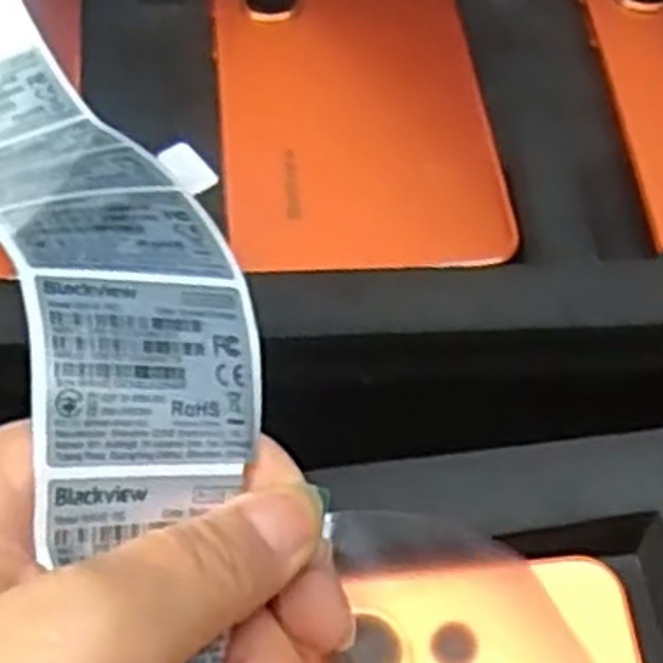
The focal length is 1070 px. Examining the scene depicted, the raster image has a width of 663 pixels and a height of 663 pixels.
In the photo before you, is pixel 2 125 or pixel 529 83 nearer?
pixel 2 125

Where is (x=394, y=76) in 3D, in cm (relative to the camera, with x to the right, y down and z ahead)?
(1.9, -7.7, 32.2)

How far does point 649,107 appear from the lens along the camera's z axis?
30.7cm

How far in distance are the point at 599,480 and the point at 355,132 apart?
5.08 inches

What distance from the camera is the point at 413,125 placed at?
1.013 feet

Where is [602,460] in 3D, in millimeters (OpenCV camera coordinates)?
(60, 28, 233)

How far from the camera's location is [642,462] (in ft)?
0.764

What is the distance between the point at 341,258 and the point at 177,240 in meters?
0.072

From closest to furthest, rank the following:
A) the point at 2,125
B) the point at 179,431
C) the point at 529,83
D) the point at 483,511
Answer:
the point at 179,431, the point at 483,511, the point at 2,125, the point at 529,83

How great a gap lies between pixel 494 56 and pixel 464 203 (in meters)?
0.068

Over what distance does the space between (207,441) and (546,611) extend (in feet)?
0.291

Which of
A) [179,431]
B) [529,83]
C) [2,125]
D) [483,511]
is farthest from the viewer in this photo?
[529,83]

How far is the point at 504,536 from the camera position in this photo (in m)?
0.226

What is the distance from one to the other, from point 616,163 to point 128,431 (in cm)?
17.5

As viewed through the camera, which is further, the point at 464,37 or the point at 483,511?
the point at 464,37

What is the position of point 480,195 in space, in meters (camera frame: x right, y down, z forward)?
(0.041, -0.038, 0.291)

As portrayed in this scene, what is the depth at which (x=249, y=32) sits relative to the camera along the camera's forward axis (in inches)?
13.02

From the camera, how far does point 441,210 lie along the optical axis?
0.950 ft

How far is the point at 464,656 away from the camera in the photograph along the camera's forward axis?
0.227m

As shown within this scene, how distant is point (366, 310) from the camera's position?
0.843 feet

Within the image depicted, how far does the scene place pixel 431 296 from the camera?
0.863 ft

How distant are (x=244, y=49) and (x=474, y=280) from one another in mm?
113

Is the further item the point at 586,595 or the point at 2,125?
the point at 2,125
